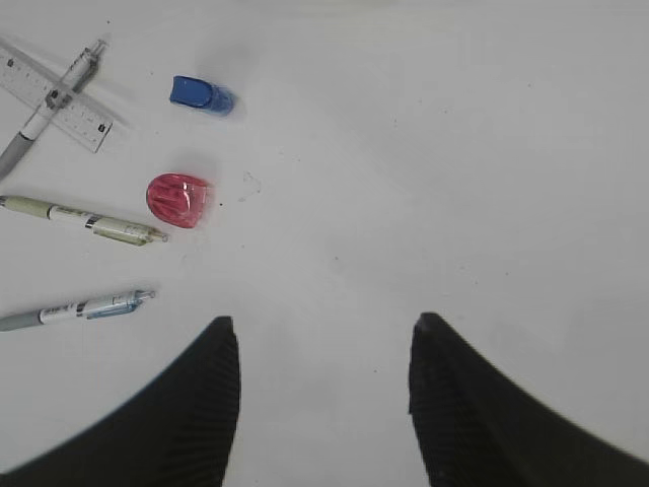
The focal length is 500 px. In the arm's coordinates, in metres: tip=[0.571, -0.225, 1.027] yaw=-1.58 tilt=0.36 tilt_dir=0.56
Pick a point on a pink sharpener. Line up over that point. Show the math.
Pink sharpener: at (177, 198)
Where the gripper would land: (381, 217)
Error right in the image: about -0.147 m
Error up in the image: about 0.012 m
Image right, in the arm's axes = (cos(yaw), sin(yaw)) = (cos(-1.58), sin(-1.58)) = (-0.009, -1.000)
Image up, in the arm's axes = (-sin(yaw), cos(yaw)) = (1.000, -0.009)
Move = error right * image right + error up * image up = -0.147 * (-0.009, -1.000) + 0.012 * (1.000, -0.009) = (0.013, 0.147) m
Target = tip + move = (0.571, -0.225) + (0.013, 0.147) = (0.584, -0.078) m
Distance to move = sqrt(0.013^2 + 0.147^2) = 0.148 m
Lined up before moving (within 0.02 m)? 0.148 >= 0.02, so no
